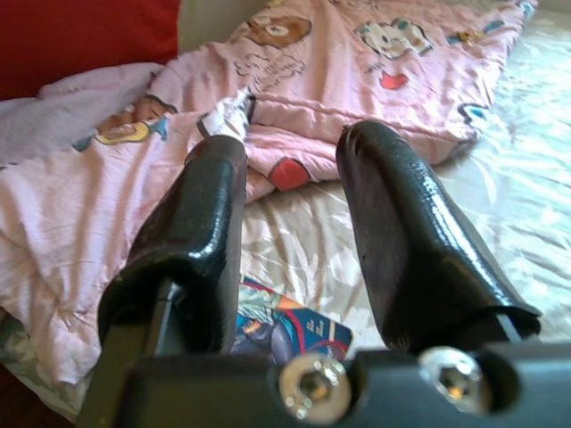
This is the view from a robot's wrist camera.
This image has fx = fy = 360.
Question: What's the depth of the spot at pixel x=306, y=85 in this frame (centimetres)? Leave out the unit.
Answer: 70.5

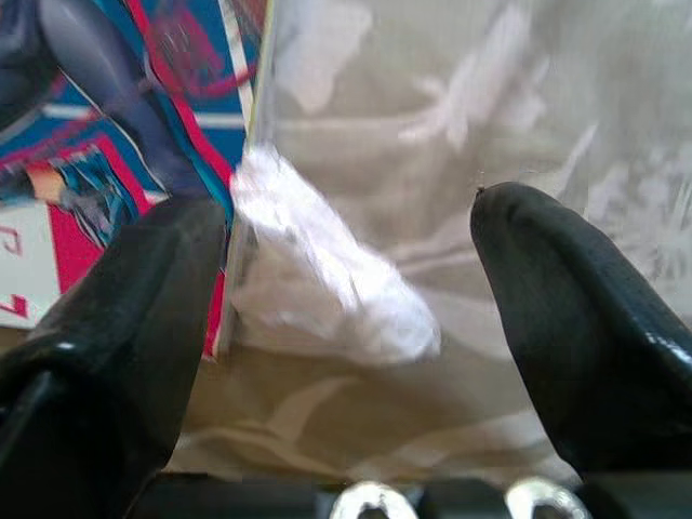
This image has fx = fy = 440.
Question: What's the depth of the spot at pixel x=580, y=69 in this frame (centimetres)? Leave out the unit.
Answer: 13.9

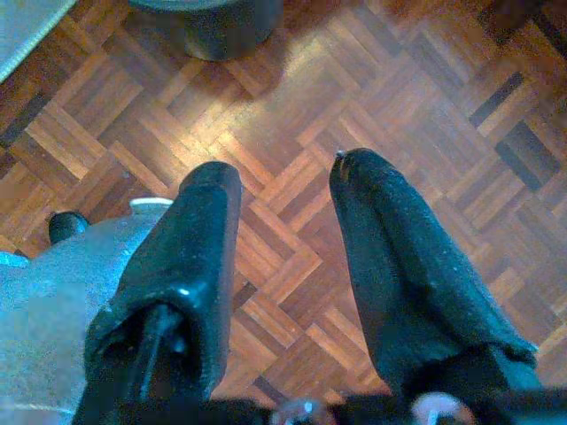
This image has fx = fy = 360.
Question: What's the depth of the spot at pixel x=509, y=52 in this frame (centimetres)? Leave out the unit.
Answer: 65.1

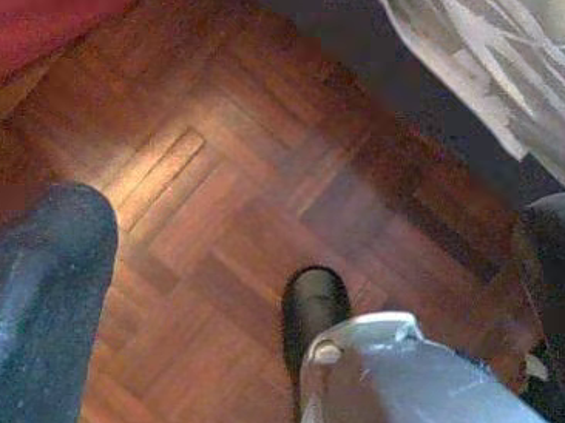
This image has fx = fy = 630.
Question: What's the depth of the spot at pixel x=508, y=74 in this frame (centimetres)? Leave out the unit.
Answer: 38.2

